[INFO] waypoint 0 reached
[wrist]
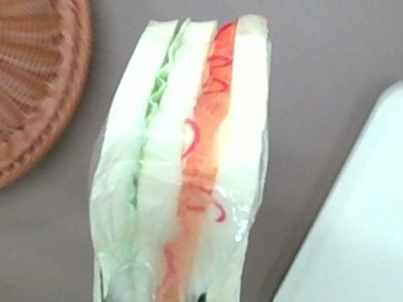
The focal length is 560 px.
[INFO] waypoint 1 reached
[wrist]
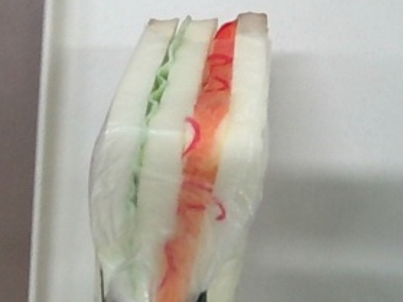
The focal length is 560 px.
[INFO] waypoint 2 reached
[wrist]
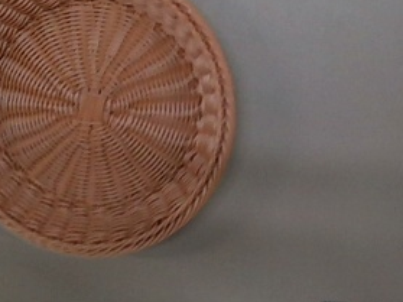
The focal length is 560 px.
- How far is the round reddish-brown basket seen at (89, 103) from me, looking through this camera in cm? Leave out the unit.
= 57.9
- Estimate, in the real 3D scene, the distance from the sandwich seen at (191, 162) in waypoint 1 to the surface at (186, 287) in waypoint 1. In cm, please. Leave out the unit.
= 3.3
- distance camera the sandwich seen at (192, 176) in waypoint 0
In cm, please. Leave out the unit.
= 16.1
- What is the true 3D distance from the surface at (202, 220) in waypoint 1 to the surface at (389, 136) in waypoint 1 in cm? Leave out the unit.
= 14.3
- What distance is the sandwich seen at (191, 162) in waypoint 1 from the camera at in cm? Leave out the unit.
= 15.5
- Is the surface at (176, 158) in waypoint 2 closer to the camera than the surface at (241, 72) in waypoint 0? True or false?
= false
